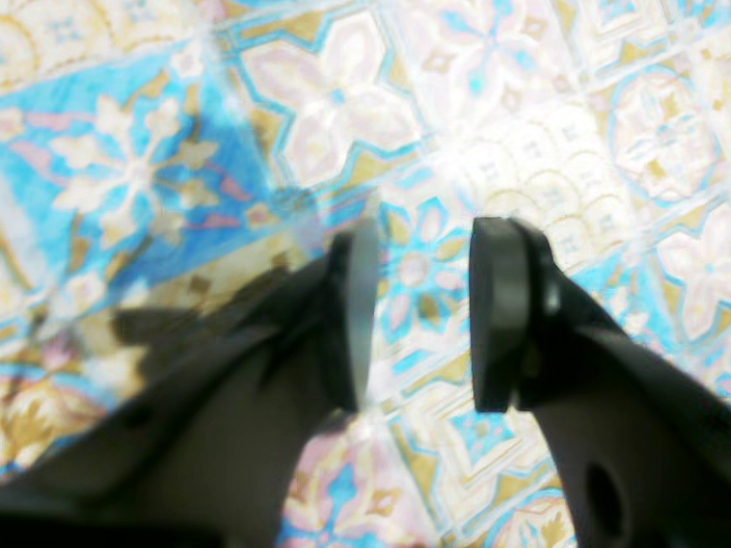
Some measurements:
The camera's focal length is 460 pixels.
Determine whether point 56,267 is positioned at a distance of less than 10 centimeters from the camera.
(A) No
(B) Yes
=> A
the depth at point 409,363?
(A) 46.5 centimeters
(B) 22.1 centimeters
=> B
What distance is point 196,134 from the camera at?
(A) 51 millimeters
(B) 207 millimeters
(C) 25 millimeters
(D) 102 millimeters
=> B
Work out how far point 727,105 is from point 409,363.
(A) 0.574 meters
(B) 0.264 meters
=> B
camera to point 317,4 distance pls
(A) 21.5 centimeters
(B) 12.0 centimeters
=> A
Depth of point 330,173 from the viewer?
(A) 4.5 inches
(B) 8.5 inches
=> B
